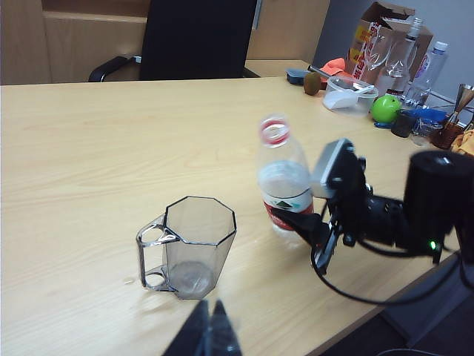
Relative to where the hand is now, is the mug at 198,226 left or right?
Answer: Left.
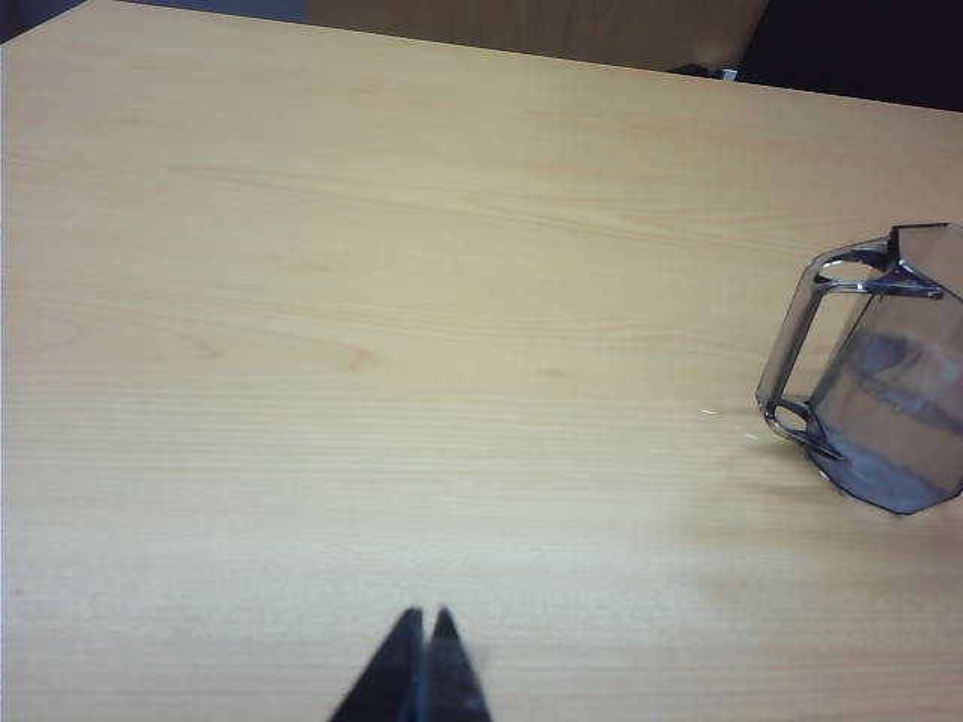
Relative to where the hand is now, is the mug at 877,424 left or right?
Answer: Right.
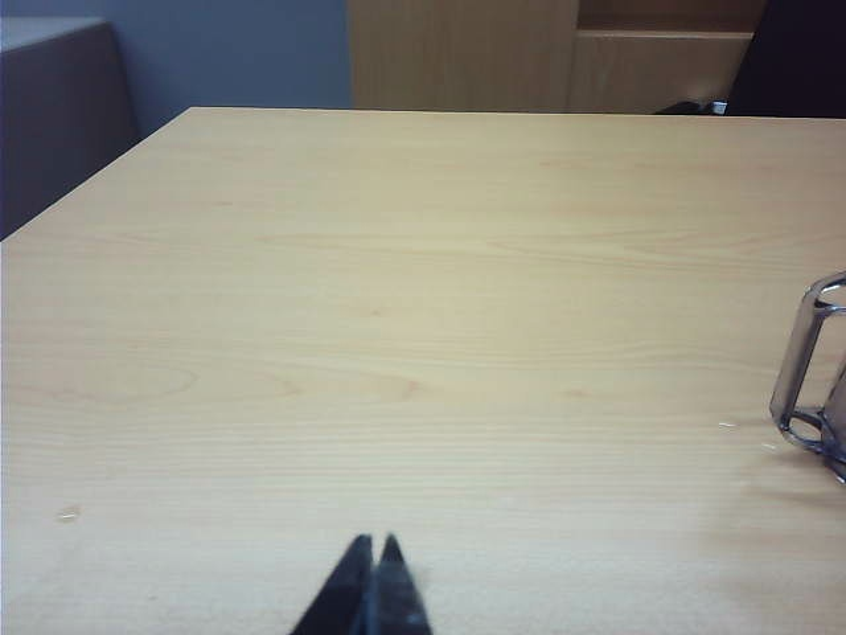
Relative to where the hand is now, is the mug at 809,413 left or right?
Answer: Right.
